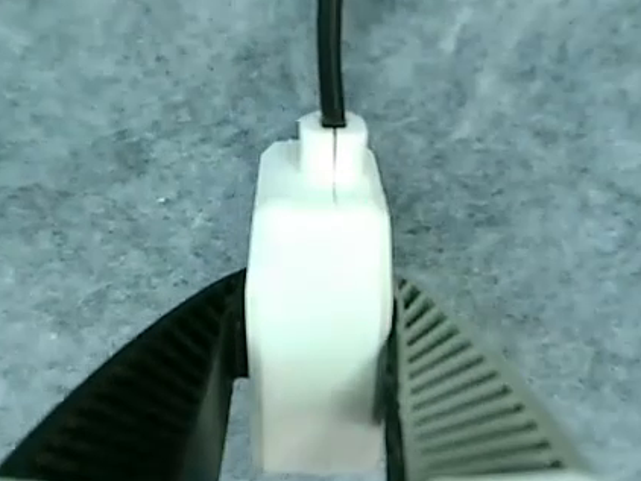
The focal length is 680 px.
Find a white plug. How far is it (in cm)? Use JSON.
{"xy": [319, 240], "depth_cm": 9.8}
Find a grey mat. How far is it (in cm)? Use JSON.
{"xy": [5, 58], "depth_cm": 10.2}
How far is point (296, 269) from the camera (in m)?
0.10
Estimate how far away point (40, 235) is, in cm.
12.1
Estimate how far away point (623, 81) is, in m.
0.10
